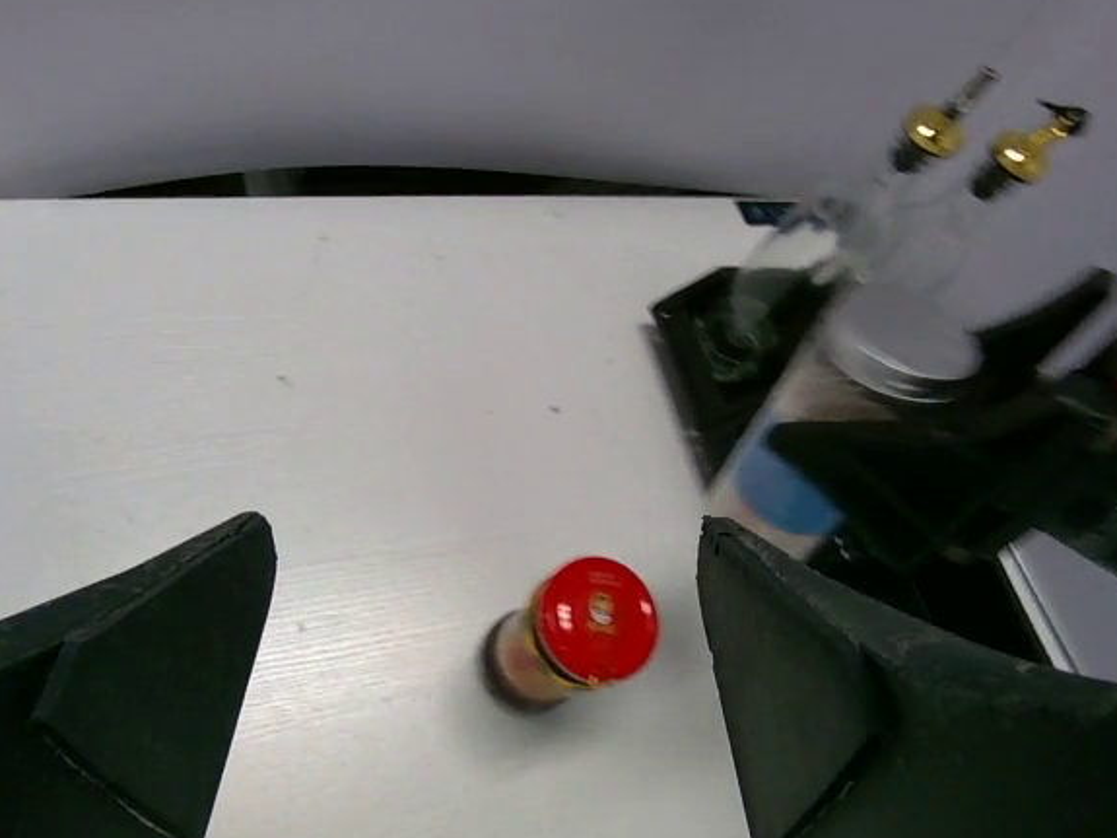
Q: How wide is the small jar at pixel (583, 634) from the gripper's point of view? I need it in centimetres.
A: About 5.6 centimetres.
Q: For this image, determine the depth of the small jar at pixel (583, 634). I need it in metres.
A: It's about 0.384 metres away.
